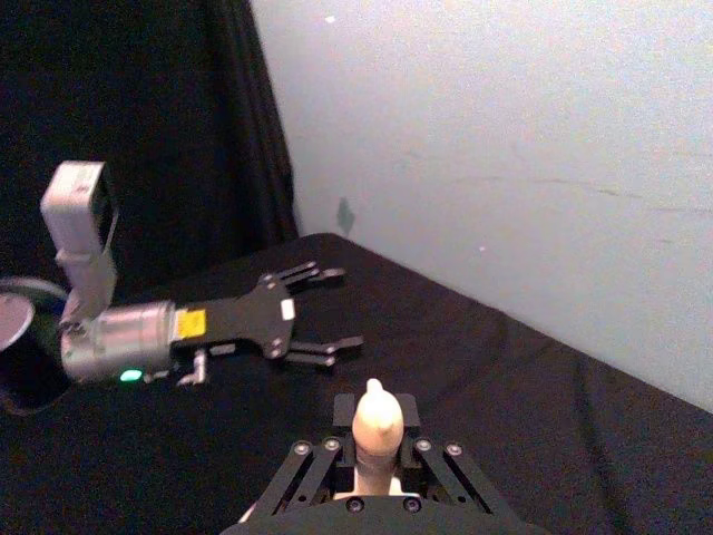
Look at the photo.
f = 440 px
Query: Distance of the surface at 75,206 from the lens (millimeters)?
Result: 233 millimeters or so.
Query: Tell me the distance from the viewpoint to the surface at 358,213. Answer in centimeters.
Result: It's roughly 78.1 centimeters from the lens.
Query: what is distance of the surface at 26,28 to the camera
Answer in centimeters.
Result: Roughly 69.2 centimeters from the viewpoint.
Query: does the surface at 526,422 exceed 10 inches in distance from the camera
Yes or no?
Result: Yes.
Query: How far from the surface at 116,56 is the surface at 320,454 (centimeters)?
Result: approx 87.2 centimeters
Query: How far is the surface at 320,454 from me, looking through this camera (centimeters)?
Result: It's roughly 12.8 centimeters from the lens.
